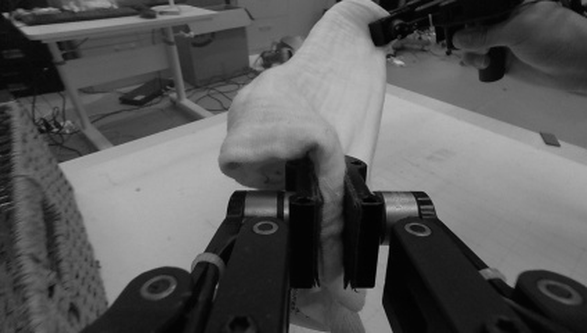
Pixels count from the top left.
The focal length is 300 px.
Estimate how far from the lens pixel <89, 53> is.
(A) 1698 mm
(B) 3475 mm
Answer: A
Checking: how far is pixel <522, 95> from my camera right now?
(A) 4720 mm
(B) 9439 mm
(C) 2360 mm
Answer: C
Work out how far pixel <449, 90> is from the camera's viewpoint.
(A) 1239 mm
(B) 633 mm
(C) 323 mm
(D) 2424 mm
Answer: D
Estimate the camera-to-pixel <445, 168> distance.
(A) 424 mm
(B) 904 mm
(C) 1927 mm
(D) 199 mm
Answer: A
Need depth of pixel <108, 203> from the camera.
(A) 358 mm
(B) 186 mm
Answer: A
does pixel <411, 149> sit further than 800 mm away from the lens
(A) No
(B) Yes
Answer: A
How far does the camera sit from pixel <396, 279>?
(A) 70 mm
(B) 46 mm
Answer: A
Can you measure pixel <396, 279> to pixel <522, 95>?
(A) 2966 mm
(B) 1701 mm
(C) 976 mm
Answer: A
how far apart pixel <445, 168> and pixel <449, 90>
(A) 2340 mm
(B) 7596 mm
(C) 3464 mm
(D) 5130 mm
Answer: A
